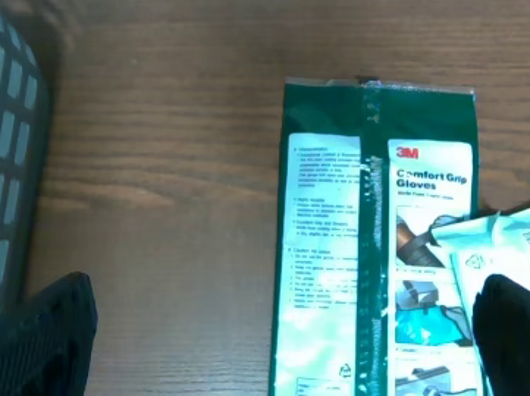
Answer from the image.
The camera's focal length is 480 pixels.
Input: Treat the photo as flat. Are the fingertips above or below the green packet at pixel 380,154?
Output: Below.
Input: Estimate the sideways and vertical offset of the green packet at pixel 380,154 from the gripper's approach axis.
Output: Right by 2.7 inches; down by 3.5 inches.
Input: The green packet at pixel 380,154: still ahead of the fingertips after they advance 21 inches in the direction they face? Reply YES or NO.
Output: NO.
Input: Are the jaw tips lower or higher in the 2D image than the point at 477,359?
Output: Higher.
